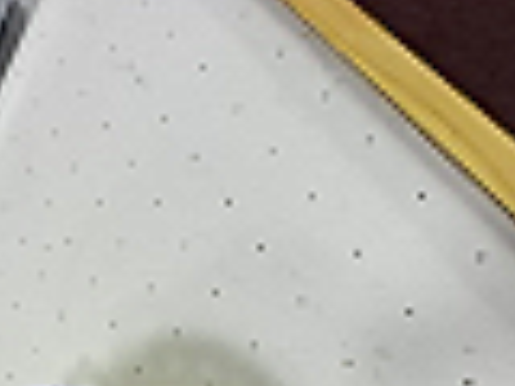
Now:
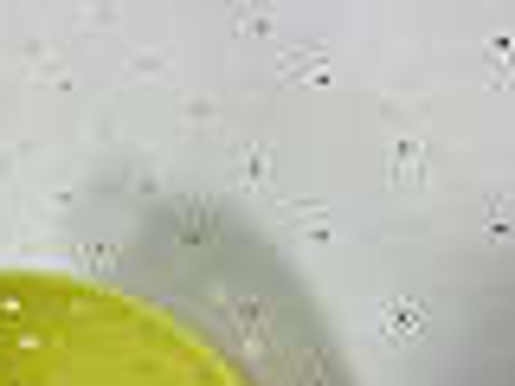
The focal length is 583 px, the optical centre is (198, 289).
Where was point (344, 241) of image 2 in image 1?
[265, 353]
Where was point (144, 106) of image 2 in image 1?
[150, 233]
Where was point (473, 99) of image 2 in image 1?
[340, 282]
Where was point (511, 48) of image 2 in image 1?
[362, 260]
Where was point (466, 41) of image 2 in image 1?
[340, 246]
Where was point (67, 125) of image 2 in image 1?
[97, 232]
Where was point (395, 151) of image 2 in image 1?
[295, 300]
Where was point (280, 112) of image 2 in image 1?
[234, 260]
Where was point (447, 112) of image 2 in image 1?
[326, 286]
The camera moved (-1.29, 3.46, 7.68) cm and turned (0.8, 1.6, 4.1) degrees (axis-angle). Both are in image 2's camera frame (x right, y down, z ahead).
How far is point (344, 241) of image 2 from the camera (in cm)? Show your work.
Same point in image 1: (265, 353)
Lens distortion: small
With the camera's turn undone = (265, 353) rotated by (-0.8, -1.6, -4.1) degrees = (253, 357)
Disparity in y = 357 - 241 = 116 px
Pixels from centre = 357 - 289 = 68 px
Depth = (focal length * move down - pixels from centre * move ahead) / disparity = (583 * 3.46 - 68 * 7.68) / 116 = (2017.18 - 522.24) / 116 = 1494.94 / 116 = 12.9 cm
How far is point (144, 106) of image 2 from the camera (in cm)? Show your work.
Same point in image 1: (150, 233)
Lens distortion: small
With the camera's turn undone = (150, 233) rotated by (-0.8, -1.6, -4.1) degrees = (130, 245)
Disparity in y = 245 - 106 = 139 px
Pixels from centre = 245 - 289 = -44 px
Depth = (focal length * move down - pixels from centre * move ahead) / disparity = (583 * 3.46 - (-44) * 7.68) / 139 = (2017.18 - (-337.92)) / 139 = 2355.1 / 139 = 16.9 cm
